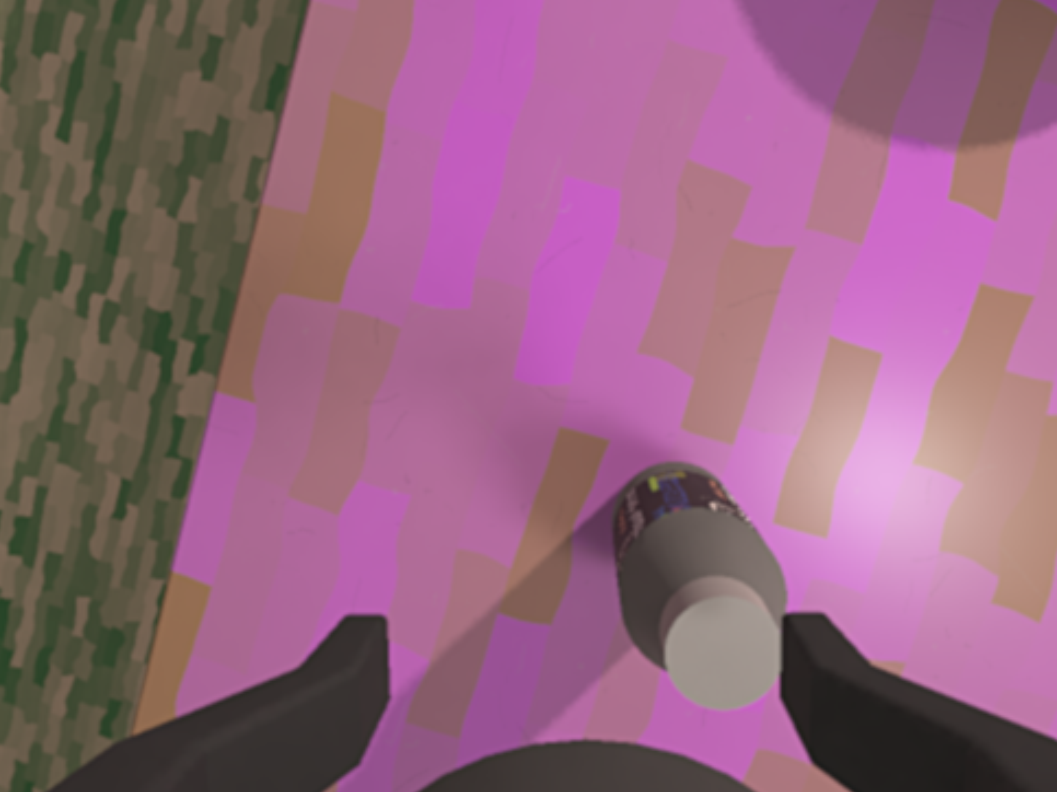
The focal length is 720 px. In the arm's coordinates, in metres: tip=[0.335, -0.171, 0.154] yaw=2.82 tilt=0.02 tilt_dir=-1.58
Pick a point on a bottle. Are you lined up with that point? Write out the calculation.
Bottle: pixel (699, 585)
Spot straight below the gripper: (585, 488)
Gap right in the picture ≈ 0.030 m
Gap up in the picture ≈ -0.001 m
Picture right, in the arm's axes = (cos(yaw), sin(yaw)) = (cos(2.82), sin(2.82)) = (-0.949, 0.316)
Picture up, in the arm's axes = (-sin(yaw), cos(yaw)) = (-0.316, -0.949)
Move = gap right · picture right + gap up · picture up = 0.030 · (-0.949, 0.316) + (-0.001) · (-0.316, -0.949) = (-0.028, 0.010) m
New position = tip + move = (0.335, -0.171) + (-0.028, 0.010) = (0.307, -0.161) m
Length of the move = √((-0.028)² + 0.010²) = 0.030 m
Lined up (within 0.02 m)? 0.030 ≥ 0.02, so no
